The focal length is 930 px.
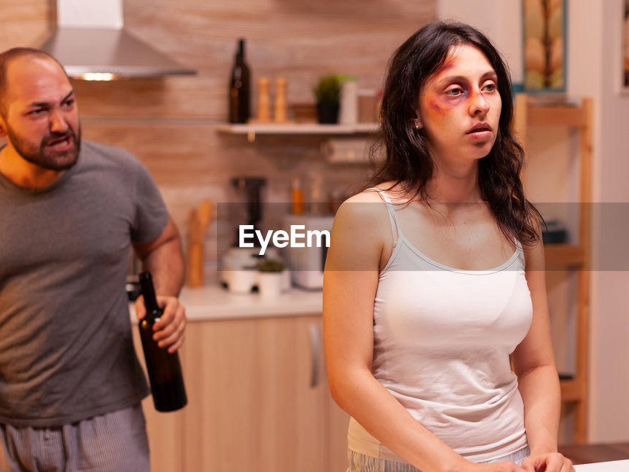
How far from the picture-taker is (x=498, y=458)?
1.38 meters

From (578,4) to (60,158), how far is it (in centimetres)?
215

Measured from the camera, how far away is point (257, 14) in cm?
347

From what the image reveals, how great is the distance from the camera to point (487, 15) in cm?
369

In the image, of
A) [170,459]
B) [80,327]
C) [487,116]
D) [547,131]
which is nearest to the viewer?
[487,116]

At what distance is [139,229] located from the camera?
2.05 meters

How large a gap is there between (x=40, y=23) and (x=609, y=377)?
93.1 inches

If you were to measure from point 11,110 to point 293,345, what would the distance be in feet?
4.76

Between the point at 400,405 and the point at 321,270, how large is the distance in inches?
77.8

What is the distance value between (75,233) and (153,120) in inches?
62.8

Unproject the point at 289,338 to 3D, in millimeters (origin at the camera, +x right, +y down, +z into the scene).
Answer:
(-82, 335, 3048)

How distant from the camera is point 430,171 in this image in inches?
56.4

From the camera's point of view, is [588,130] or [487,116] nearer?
[487,116]

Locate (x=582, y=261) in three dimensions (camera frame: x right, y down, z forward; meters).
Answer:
(0.96, 0.09, 3.30)

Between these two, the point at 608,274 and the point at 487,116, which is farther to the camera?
the point at 608,274

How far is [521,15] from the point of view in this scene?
3.59m

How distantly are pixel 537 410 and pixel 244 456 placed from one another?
5.70 ft

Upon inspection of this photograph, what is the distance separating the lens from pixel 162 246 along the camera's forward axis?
210 cm

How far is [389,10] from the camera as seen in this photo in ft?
11.8

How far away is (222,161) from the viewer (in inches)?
137

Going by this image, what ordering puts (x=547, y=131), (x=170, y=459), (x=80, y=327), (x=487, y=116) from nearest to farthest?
(x=487, y=116), (x=80, y=327), (x=170, y=459), (x=547, y=131)

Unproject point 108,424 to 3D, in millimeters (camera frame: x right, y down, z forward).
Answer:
(-418, 382, 1913)

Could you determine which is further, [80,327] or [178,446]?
[178,446]
